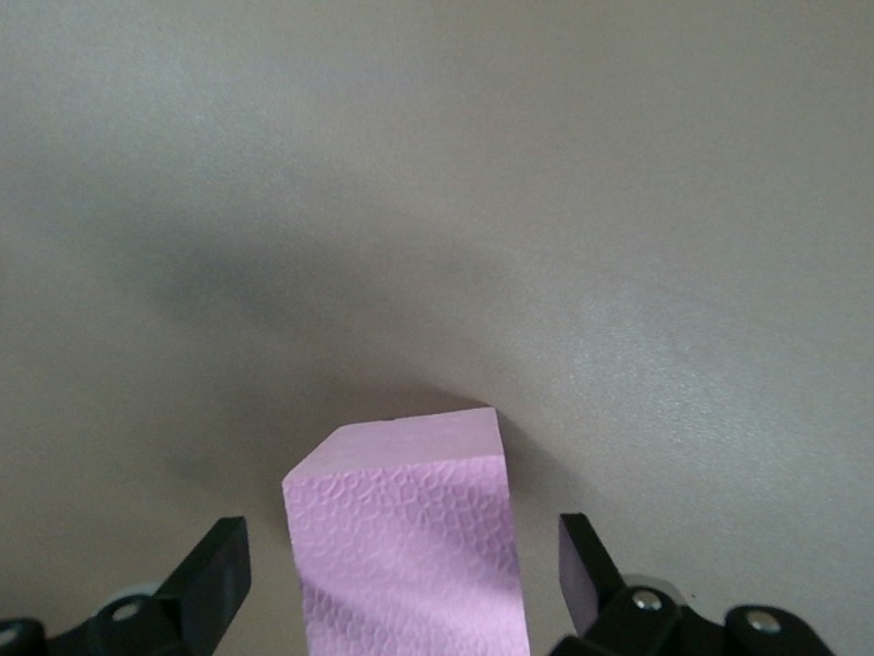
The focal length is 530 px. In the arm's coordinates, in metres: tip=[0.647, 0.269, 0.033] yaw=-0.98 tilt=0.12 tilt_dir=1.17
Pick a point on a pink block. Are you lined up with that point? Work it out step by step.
Pink block: at (410, 540)
Spot straight below the gripper: (405, 522)
Gap right in the image ≈ 0.006 m
Gap up in the image ≈ 0.008 m (as if seen from straight overhead; perspective puts the point's pixel below the landing spot)
Image right, in the arm's axes = (cos(yaw), sin(yaw)) = (cos(-0.98), sin(-0.98)) = (0.557, -0.830)
Image up, in the arm's axes = (-sin(yaw), cos(yaw)) = (0.830, 0.557)
Move = gap right × image right + gap up × image up = 0.006 × (0.557, -0.830) + 0.008 × (0.830, 0.557) = (0.010, -0.001) m
Target = tip + move = (0.647, 0.269) + (0.010, -0.001) = (0.657, 0.268) m
Length of the move = √(0.010² + (-0.001)²) = 0.010 m
Lined up (within 0.02 m)? 0.010 < 0.02, so yes
